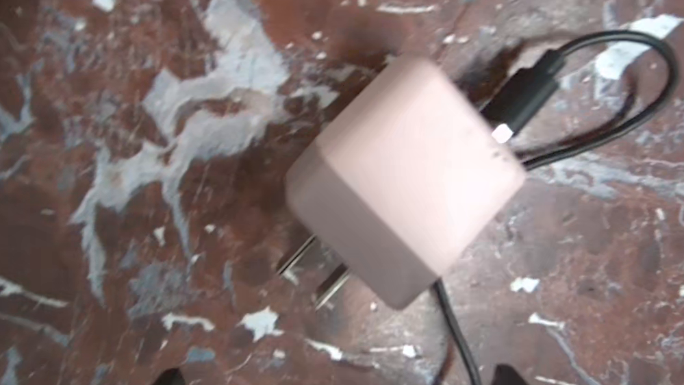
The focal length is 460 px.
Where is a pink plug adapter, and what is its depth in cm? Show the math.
Location: (402, 179)
Edge pixels: (337, 254), (470, 104)
Size in the image = √((470 − 337)² + (254 − 104)²) = 200 px
Physical size ≈ 4.6 cm
Distance from the camera = focal length × physical size ÷ size in the image = 460 × 4.6 ÷ 200 = 10.6 cm
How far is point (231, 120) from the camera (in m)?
0.126
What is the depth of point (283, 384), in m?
0.141
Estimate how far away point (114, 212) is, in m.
0.127
